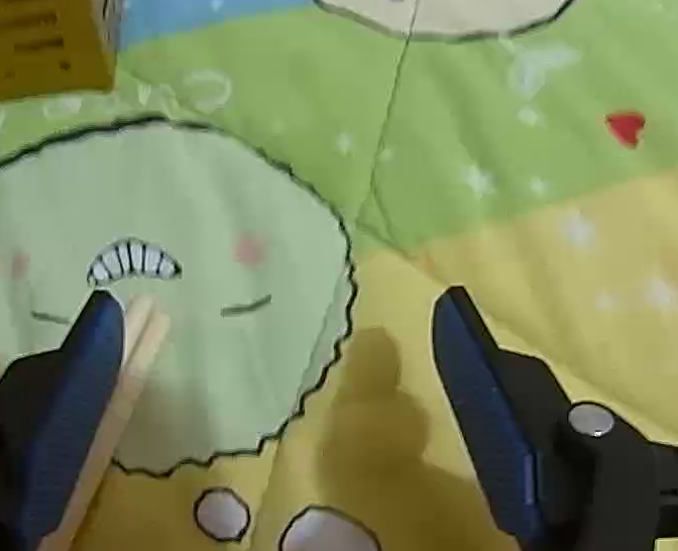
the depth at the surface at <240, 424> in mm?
Somewhere near 145 mm.
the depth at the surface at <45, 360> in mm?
Somewhere near 93 mm.
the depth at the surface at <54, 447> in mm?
Somewhere near 82 mm.
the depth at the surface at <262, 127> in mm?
Somewhere near 194 mm.
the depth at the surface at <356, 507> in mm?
Somewhere near 135 mm.
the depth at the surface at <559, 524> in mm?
Somewhere near 73 mm.
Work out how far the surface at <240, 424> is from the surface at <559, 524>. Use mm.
Just about 88 mm.
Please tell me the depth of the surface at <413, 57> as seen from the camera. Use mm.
Around 211 mm.
